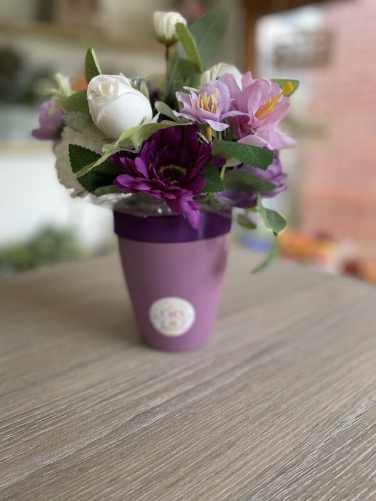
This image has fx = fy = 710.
<question>Does the flower arrangement measure less than 300 millimetres from side to side?</question>
<answer>yes</answer>
<question>Could you check which is nearer to the camera, the glossy purple pot at <174, 276> or the white rose bud at <116, 104>?</question>
<answer>the white rose bud</answer>
<question>Looking at the picture, what's the actual width of the white rose bud at <116, 104>?</question>
<answer>53 millimetres</answer>
<question>Estimate the true distance between the flower arrangement at <173, 133> and the white rose bud at <116, 104>.</question>
<answer>69 millimetres</answer>
<question>How wide should I open the fingers to get around the glossy purple pot at <174, 276>?</question>
<answer>100 millimetres</answer>
